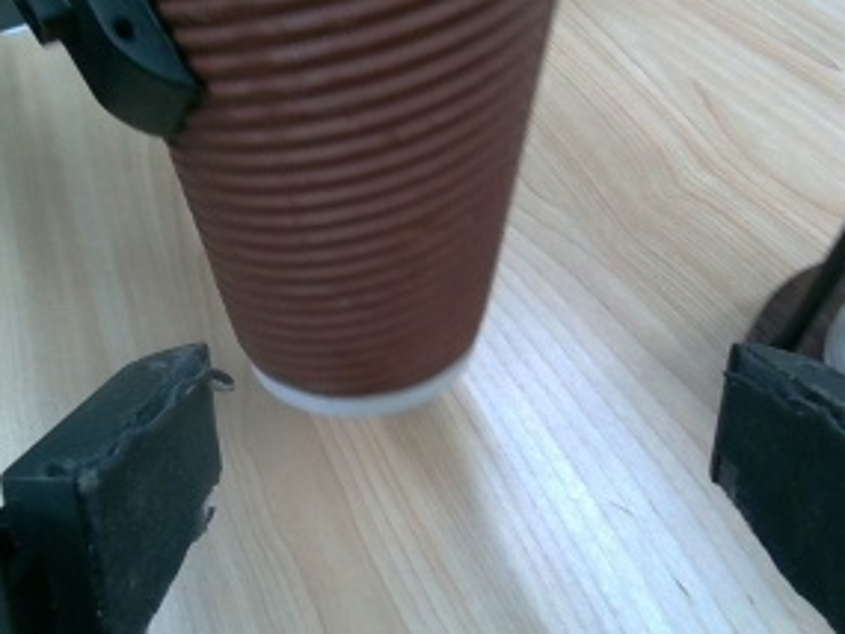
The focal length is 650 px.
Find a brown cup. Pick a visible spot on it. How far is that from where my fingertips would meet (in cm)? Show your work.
Where the fingertips would meet: pixel (464, 380), depth ≈ 11.2 cm
Brown cup: pixel (348, 143), depth ≈ 10.0 cm
Forward = object depth − fingertip depth = 10.0 − 11.2 = -1.2 cm
Right of the fingertips ≈ -1.9 cm
Down from the fingertips ≈ -3.8 cm
Straight-line distance = √(forward² + right² + down²) = √((-1.2)² + (-1.9)² + (-3.8)²) = 4.4 cm
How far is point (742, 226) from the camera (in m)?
0.239
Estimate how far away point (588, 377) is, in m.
0.210
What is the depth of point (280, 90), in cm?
9.4
